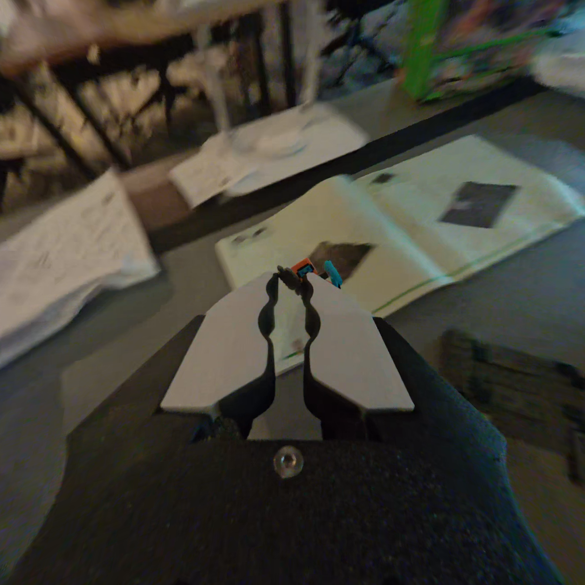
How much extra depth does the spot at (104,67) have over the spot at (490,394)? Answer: Roughly 36.2 in farther from the camera.
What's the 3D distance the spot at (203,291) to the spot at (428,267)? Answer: Estimated: 9.0 in.
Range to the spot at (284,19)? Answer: The spot at (284,19) sits about 54.8 in away.
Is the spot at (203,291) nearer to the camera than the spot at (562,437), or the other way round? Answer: Closer: the spot at (562,437)
